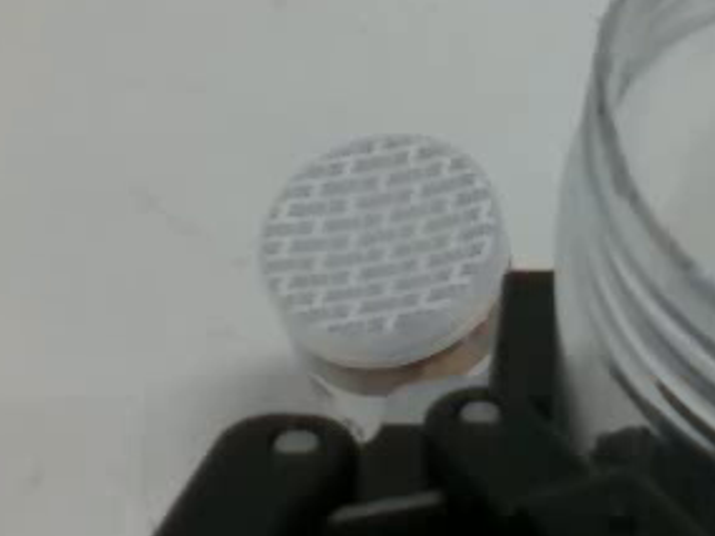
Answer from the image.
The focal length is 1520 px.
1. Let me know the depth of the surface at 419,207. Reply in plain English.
About 39.6 cm.
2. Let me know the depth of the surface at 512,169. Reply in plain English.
Approximately 54.5 cm.
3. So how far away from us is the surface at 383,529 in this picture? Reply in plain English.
Somewhere near 13.9 cm.
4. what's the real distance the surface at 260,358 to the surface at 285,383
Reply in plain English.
Close to 1.4 cm.
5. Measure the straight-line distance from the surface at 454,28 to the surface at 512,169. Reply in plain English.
7.7 cm
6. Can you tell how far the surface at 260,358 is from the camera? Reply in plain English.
Roughly 52.4 cm from the viewpoint.
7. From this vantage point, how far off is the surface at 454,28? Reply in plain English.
Estimated at 59.1 cm.
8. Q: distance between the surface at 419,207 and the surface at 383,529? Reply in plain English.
About 26.0 cm, straight-line.
